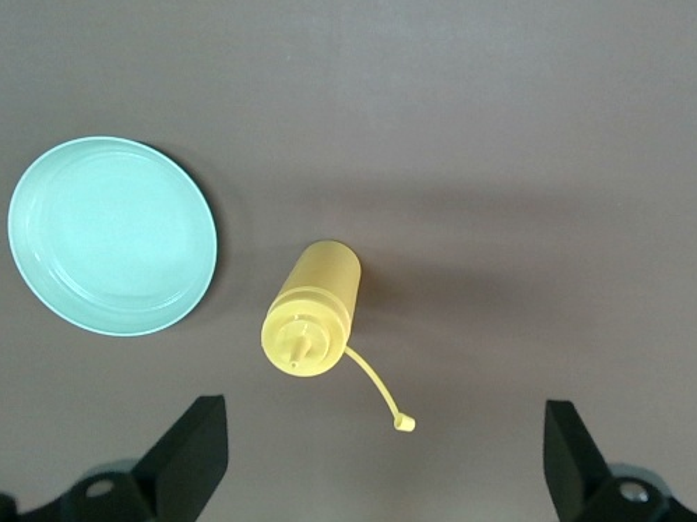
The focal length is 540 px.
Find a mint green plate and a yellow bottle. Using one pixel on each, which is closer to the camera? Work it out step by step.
Mint green plate: pixel (111, 226), depth ~ 53.6 cm
Yellow bottle: pixel (306, 327), depth ~ 37.9 cm
Compare the depths: 37.9 < 53.6
Answer: yellow bottle
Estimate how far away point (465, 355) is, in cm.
57.4
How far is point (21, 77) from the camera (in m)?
0.510
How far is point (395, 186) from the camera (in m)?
0.535
